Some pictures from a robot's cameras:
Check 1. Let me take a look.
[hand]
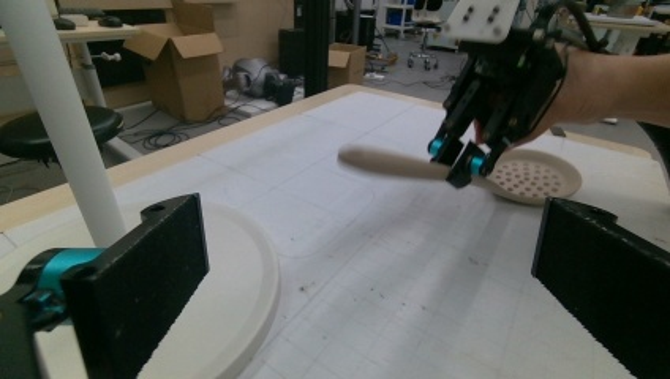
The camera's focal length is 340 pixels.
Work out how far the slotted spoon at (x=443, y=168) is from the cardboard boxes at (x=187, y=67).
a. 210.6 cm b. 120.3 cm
a

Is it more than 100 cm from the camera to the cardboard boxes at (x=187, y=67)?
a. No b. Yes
b

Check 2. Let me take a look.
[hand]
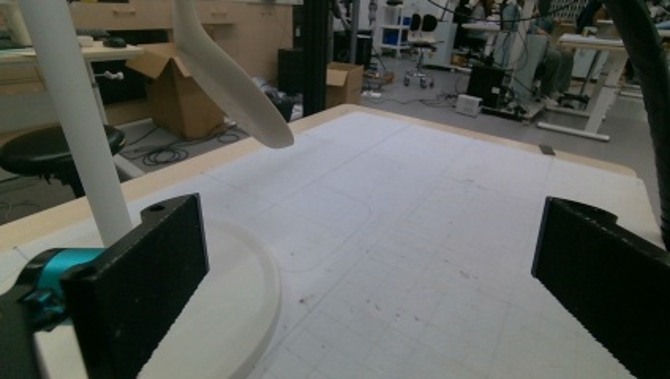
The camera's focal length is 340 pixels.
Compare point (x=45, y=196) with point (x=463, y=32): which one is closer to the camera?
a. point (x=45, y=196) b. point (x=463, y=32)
a

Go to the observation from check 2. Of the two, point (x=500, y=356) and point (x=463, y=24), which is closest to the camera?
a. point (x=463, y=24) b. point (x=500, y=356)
b

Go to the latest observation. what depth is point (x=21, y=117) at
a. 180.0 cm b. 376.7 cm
a

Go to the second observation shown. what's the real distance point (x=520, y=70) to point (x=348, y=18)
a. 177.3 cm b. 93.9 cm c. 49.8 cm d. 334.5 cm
a

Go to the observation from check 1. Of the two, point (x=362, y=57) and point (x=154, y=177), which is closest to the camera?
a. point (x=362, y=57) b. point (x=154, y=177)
b

